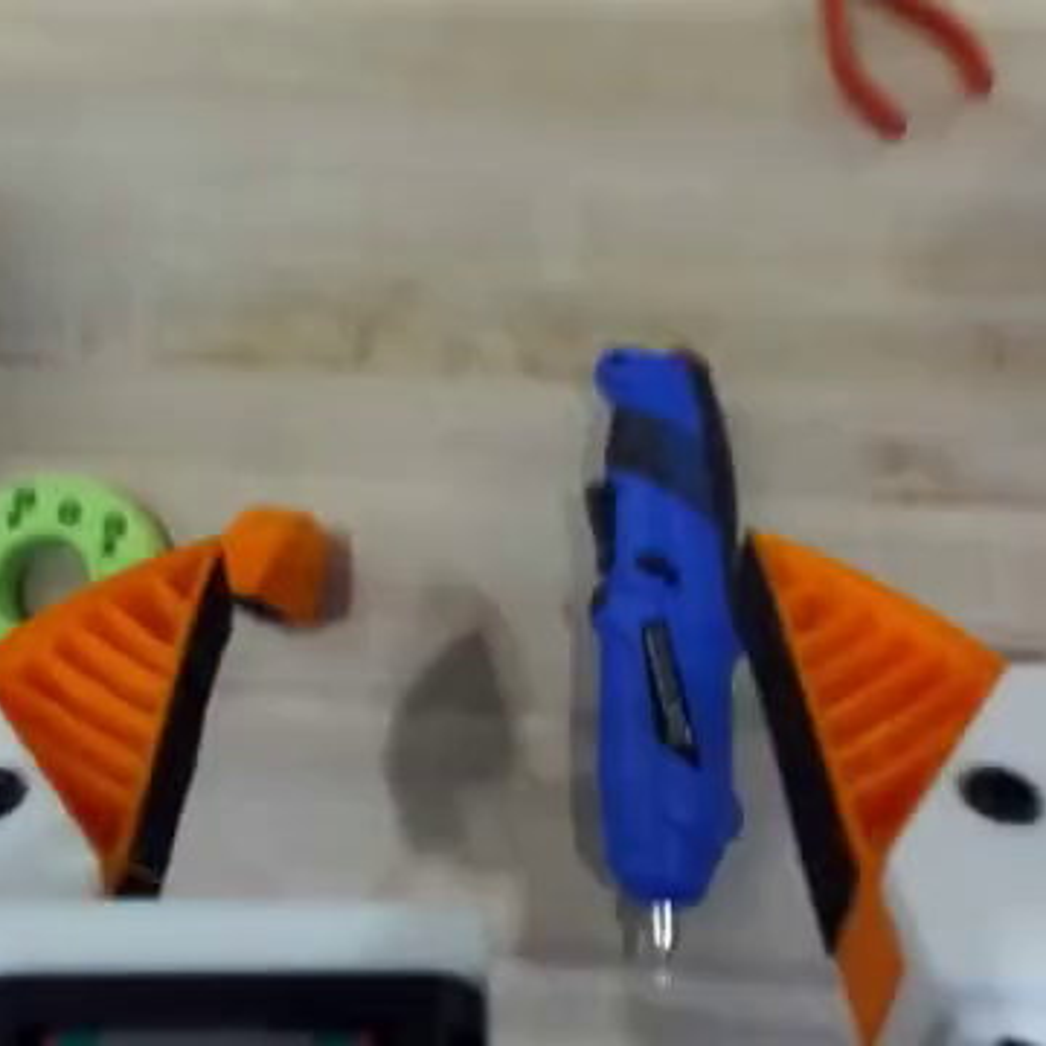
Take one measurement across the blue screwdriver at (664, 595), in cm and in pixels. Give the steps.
True size ≈ 19.8 cm
Opposite edges: (654, 354), (678, 914)
Apparent size = √((678 - 654)² + (914 - 354)²) = 561 px
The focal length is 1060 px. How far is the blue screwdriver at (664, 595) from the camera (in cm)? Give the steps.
Distance from the camera = focal length × true size / apparent size = 1060 × 19.8 / 561 = 37.4 cm
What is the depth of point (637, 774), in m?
0.353
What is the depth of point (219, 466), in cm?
43.5
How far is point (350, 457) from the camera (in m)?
0.433
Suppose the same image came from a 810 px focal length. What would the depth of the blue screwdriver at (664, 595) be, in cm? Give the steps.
Distance from the camera = focal length × true size / apparent size = 810 × 19.8 / 561 = 28.6 cm
